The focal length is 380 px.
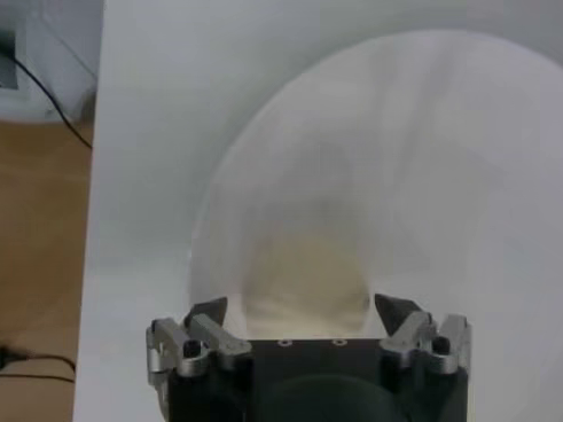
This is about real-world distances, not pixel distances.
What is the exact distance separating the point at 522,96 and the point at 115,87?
0.253 metres

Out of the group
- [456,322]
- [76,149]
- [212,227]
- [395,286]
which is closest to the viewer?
[456,322]

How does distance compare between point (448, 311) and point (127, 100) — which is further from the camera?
point (448, 311)

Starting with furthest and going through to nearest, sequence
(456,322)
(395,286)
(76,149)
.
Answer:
(76,149) → (395,286) → (456,322)

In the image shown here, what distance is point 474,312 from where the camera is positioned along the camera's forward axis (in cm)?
26.3

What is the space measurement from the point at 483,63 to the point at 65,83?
0.728 meters

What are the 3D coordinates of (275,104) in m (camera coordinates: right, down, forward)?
(-0.003, -0.060, 0.217)

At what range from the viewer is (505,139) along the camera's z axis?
0.247m

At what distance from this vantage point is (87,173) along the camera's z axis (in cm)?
95.8

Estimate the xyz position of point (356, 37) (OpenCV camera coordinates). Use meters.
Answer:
(0.047, -0.110, 0.239)

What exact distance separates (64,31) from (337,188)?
2.231 ft

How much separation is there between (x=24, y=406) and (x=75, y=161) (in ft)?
2.241

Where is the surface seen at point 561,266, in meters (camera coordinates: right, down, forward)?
(0.199, 0.040, 0.263)

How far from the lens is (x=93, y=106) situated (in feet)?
2.705

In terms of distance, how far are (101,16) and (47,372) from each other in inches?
35.51

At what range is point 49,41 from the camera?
678 mm

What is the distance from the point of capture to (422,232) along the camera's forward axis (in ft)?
0.826

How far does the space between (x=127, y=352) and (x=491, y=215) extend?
259mm

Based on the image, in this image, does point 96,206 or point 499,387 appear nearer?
point 96,206

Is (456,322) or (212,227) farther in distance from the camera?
(212,227)

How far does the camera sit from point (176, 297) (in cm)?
24.2

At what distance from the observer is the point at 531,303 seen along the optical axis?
26.5cm

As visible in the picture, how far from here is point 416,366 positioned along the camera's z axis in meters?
0.153
